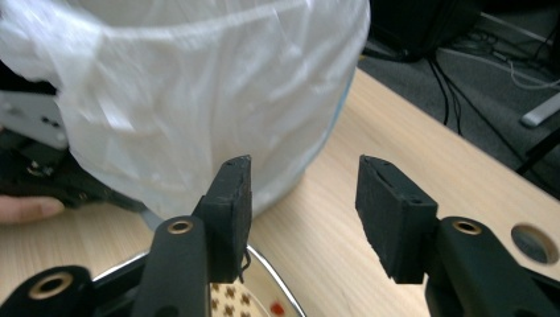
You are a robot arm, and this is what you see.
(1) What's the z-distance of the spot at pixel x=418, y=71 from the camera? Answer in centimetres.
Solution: 160.2 centimetres
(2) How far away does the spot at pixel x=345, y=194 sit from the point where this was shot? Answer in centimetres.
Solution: 36.0 centimetres
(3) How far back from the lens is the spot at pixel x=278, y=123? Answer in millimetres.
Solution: 192 millimetres
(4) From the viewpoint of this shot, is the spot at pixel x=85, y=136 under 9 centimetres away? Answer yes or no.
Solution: no
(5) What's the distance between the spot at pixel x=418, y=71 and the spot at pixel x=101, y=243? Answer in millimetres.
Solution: 1716 millimetres
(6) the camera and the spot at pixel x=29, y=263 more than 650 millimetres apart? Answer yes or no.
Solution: no
